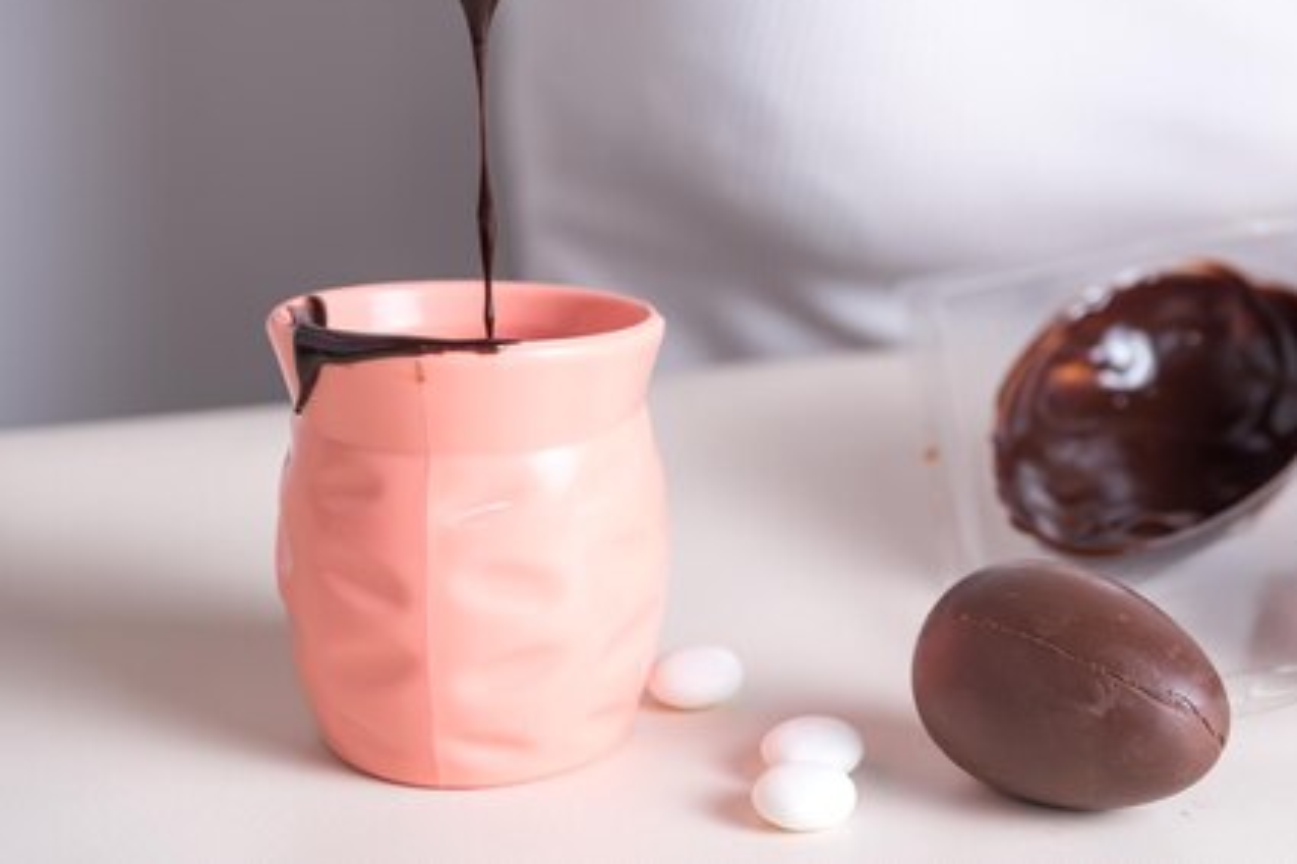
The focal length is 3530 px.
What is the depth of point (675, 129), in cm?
110.3
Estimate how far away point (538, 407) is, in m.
0.69
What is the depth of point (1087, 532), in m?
0.82
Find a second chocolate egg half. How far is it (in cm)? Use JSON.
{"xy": [1161, 410], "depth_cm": 85.8}
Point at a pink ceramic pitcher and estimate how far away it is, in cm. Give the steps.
Location: (477, 532)
Edges: (459, 783), (502, 288)
Size in the image = √((502 - 459)² + (783 - 288)²) = 497 px
Physical size ≈ 9.9 cm
Depth = focal length · physical size / size in the image = 3530 · 9.9 / 497 = 70.3 cm
